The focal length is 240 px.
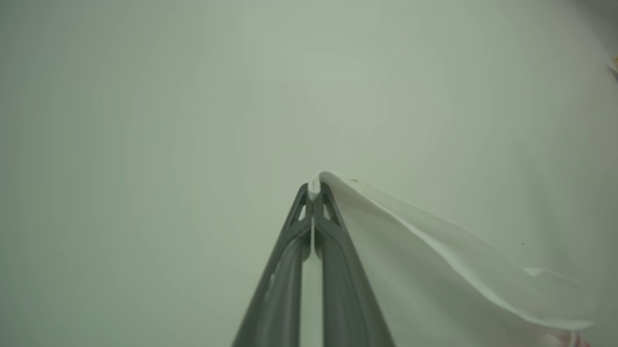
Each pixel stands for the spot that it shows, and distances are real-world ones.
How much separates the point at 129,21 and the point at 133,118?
0.545 ft

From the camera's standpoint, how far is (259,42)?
0.40 metres

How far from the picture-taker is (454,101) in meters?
0.45

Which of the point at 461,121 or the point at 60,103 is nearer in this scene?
the point at 60,103

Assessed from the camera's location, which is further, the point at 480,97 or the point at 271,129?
the point at 480,97

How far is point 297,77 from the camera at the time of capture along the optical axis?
15.45 inches

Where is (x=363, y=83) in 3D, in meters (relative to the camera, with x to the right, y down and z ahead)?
(0.097, -0.182, 0.418)

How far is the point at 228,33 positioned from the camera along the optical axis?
386 mm

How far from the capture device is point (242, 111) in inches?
14.24

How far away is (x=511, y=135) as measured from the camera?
445 mm

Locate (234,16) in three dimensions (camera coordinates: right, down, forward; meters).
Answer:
(-0.130, -0.292, 0.396)

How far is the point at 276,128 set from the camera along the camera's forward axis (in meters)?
0.37

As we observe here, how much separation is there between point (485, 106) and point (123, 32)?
649 mm

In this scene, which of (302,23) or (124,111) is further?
(302,23)

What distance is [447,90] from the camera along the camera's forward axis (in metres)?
0.45

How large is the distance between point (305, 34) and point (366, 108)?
0.18 metres

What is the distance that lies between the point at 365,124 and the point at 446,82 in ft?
0.63

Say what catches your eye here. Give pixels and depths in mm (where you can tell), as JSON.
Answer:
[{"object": "pale wall", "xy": [144, 97], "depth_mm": 337}, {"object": "garment", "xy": [435, 269]}]
